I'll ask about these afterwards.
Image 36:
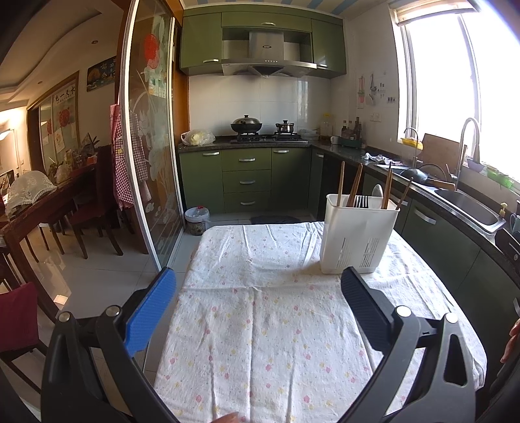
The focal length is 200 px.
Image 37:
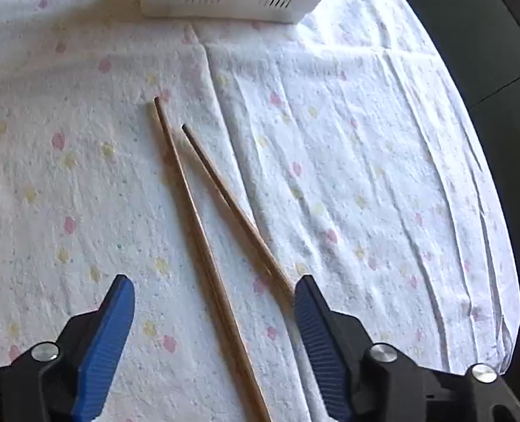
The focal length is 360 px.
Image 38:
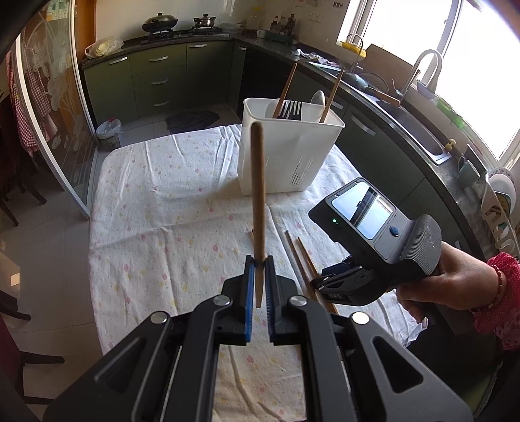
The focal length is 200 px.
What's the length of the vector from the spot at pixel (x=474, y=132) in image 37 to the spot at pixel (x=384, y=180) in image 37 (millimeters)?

The estimated distance from the spot at pixel (x=384, y=180) in image 37 to the spot at pixel (x=474, y=132) in image 37 is 163 millimeters.

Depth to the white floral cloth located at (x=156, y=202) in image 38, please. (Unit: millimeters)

The range from the camera to the white floral cloth located at (x=156, y=202) in image 38 is 315 millimeters.

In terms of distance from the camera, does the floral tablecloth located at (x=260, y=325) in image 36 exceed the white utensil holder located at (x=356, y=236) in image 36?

No.

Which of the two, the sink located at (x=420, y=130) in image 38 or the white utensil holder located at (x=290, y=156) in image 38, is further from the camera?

Checking the sink located at (x=420, y=130) in image 38 against the white utensil holder located at (x=290, y=156) in image 38, the farther from the camera turns out to be the sink.

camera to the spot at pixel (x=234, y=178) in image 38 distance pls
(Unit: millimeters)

The camera's distance to the spot at pixel (x=234, y=178) in image 38 comes out to 372 millimeters.

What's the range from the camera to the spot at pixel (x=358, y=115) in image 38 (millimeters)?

The z-distance from the camera to the spot at pixel (x=358, y=115) in image 38 is 633 millimeters.

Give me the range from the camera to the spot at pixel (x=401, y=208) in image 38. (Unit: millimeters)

The spot at pixel (x=401, y=208) in image 38 has a depth from the camera of 596 millimeters.

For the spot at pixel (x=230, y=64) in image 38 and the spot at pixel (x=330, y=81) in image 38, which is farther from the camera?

Of the spot at pixel (x=230, y=64) in image 38 and the spot at pixel (x=330, y=81) in image 38, the one farther from the camera is the spot at pixel (x=230, y=64) in image 38.

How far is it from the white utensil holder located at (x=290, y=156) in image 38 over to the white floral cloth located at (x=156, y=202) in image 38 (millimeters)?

The real-world distance between the white utensil holder located at (x=290, y=156) in image 38 and the white floral cloth located at (x=156, y=202) in image 38 is approximately 234 millimeters.

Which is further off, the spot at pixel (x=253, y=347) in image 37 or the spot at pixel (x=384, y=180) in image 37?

Measured from the camera, the farther of the spot at pixel (x=253, y=347) in image 37 and the spot at pixel (x=384, y=180) in image 37 is the spot at pixel (x=384, y=180) in image 37.

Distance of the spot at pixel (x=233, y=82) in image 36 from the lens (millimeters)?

The range from the camera to the spot at pixel (x=233, y=82) in image 36 is 1946 millimeters.

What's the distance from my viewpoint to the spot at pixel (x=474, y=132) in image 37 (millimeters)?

The spot at pixel (x=474, y=132) in image 37 appears at a camera distance of 329 millimeters.

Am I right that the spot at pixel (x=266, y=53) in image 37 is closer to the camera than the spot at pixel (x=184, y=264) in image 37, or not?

No.

